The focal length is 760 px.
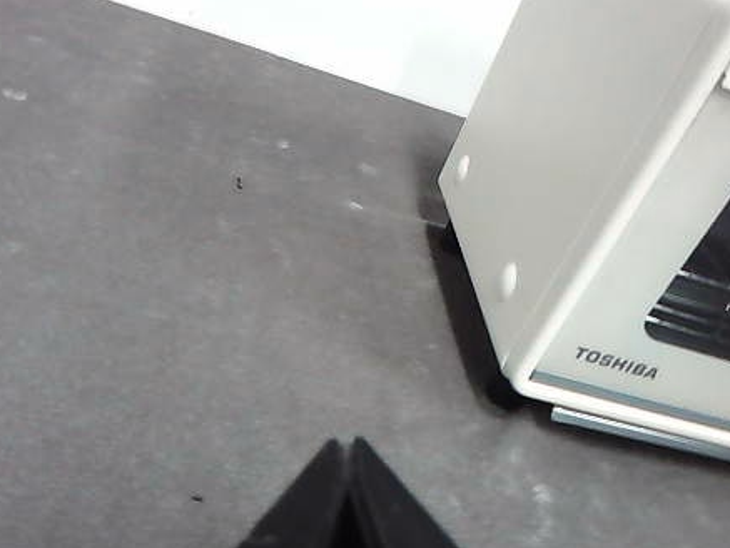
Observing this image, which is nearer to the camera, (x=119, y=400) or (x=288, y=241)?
(x=119, y=400)

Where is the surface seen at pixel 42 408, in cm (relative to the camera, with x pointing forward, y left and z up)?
(27.1, 11.6, -4.8)

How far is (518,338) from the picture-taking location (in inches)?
13.43

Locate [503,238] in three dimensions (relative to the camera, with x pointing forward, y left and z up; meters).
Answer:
(0.382, -0.070, 0.018)

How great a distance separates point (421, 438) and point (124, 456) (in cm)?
12.9

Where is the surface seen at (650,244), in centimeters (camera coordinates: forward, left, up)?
(30.3, -11.3, 1.2)

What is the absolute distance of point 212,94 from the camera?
57.1 cm

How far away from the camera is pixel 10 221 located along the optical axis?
0.353m

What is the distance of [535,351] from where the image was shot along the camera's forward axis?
33.1cm

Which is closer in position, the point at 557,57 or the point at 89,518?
the point at 89,518

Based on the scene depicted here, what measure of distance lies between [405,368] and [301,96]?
341mm

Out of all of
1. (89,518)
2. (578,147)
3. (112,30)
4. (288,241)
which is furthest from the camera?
(112,30)

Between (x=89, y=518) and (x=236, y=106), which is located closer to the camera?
(x=89, y=518)

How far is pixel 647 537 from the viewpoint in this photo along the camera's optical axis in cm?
33.5

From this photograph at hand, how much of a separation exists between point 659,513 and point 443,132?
16.58 inches

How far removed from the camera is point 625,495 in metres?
0.353

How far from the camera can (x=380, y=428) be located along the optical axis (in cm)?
32.8

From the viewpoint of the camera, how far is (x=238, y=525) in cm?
26.1

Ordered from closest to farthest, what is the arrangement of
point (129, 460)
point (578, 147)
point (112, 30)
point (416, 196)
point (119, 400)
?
point (129, 460) < point (119, 400) < point (578, 147) < point (416, 196) < point (112, 30)

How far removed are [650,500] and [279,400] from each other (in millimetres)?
180

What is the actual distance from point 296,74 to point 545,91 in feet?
1.139

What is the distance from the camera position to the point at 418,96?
2.408 feet

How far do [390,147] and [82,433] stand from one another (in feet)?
1.307
